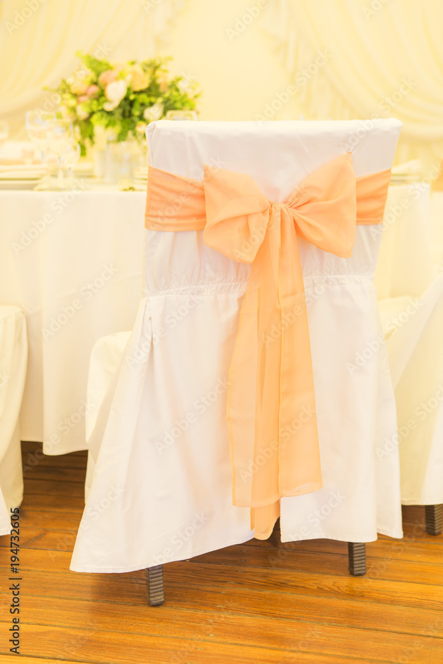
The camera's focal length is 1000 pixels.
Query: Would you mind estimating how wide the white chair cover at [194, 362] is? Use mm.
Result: 543 mm.
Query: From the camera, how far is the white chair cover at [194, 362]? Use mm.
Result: 2002 mm.
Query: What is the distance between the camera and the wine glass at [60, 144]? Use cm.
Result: 249.3 cm.
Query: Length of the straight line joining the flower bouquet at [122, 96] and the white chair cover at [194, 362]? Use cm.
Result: 89.9 cm.
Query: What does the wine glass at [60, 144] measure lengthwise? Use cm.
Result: 17.3 cm.
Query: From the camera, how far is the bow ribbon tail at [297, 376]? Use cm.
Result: 199.5 cm.
